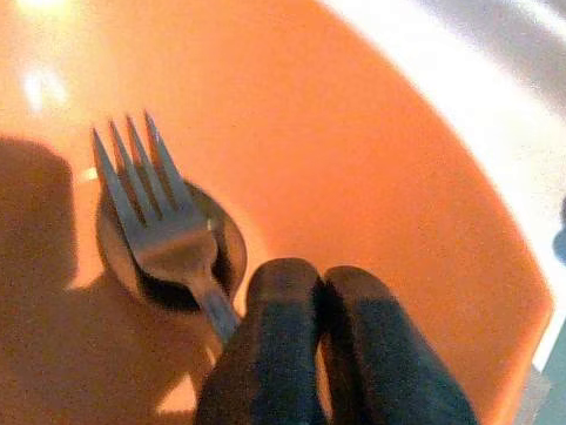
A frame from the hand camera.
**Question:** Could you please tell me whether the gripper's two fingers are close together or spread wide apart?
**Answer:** Close together.

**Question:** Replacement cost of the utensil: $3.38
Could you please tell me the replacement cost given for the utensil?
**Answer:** $3.38

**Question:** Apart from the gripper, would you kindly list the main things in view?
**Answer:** A metal fork, a round metallic item with a dark middle, and an orange surface with a curved edge.

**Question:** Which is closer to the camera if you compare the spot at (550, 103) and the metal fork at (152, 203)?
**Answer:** the metal fork at (152, 203)

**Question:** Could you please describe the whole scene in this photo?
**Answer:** A silver metal fork lies on a bright orange surface, over a round metallic item with a dark middle. Two dark gripper fingers reach in from the bottom of the view. Beyond the curved edge of the orange surface there is a blurry, pale background.

